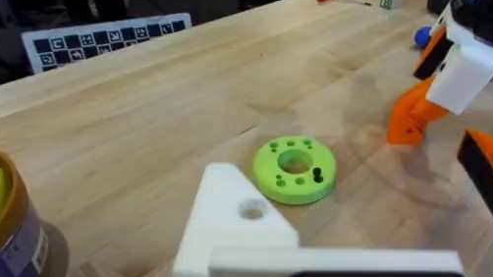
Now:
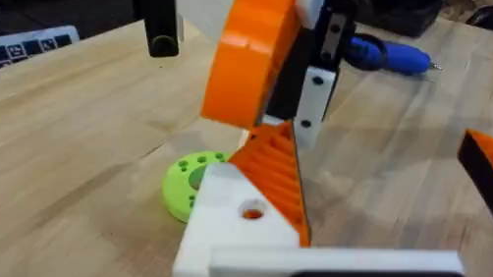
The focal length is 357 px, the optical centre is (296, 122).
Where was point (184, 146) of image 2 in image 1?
[276, 129]
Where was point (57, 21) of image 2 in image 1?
[175, 8]
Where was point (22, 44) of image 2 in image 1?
[146, 27]
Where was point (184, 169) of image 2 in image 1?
[274, 150]
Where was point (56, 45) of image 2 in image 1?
[172, 29]
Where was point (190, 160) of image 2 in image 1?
[280, 142]
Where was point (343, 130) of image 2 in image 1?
[433, 133]
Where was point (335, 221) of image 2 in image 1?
[414, 223]
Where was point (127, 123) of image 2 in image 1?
[227, 103]
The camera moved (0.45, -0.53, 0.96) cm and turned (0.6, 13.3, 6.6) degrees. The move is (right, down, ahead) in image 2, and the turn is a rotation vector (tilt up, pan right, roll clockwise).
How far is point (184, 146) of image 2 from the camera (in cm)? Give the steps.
In image 1: (276, 129)
Lens distortion: small
Without the rotation = (276, 129) rotated by (-0.6, -13.3, -6.6) degrees = (192, 140)
Shift in x = 192 - 184 = 8 px, too small to triangulate
Depth by eye ≈ 42.5 cm
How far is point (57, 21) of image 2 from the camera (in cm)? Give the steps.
In image 1: (175, 8)
Lens distortion: small
Without the rotation = (175, 8) rotated by (-0.6, -13.3, -6.6) degrees = (59, 20)
Shift in x = 59 - 57 = 2 px, too small to triangulate
Depth by eye ≈ 266.3 cm
